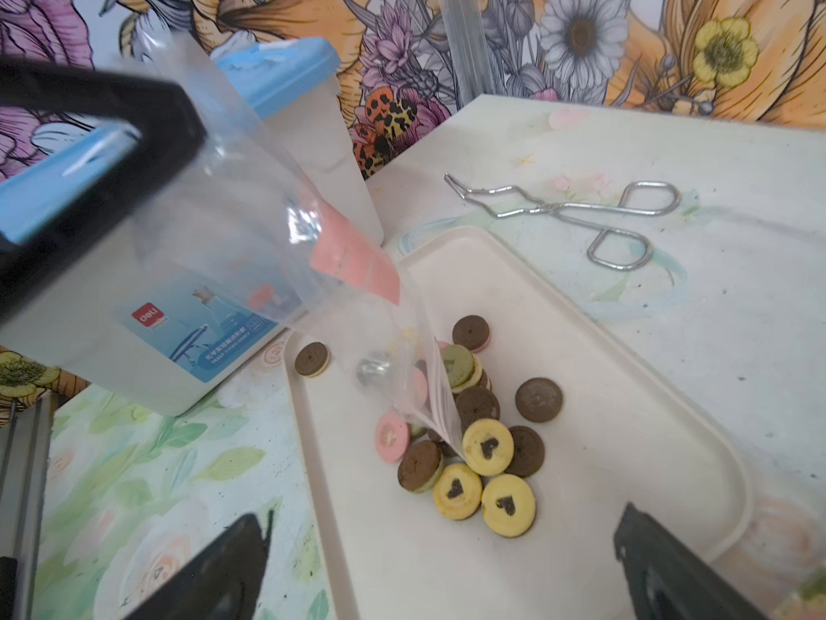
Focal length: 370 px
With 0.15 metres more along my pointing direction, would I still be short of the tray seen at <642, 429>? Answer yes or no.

no

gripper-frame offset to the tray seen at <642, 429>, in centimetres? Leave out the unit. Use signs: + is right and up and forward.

11.3, -6.3, 10.4

